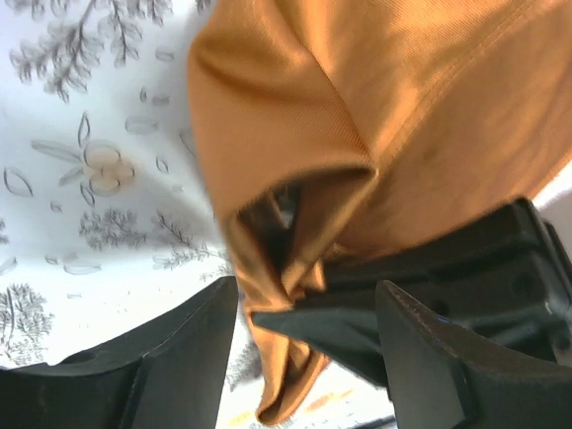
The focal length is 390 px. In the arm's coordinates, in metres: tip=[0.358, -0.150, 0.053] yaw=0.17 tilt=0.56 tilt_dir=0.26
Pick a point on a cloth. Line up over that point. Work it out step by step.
Cloth: at (409, 114)
Spot straight below the gripper: (301, 283)
Error right in the picture ~ 0.070 m
Error up in the picture ~ 0.038 m
Picture right, in the arm's axes = (cos(yaw), sin(yaw)) = (cos(0.17), sin(0.17)) = (0.986, 0.169)
Picture up, in the arm's axes = (-sin(yaw), cos(yaw)) = (-0.169, 0.986)
Move = error right * picture right + error up * picture up = 0.070 * (0.986, 0.169) + 0.038 * (-0.169, 0.986) = (0.063, 0.049) m
Goal = tip + move = (0.358, -0.150) + (0.063, 0.049) = (0.421, -0.101) m
Distance to move = sqrt(0.063**2 + 0.049**2) = 0.080 m
Already lined up (within 0.02 m)? 0.080 >= 0.02, so no
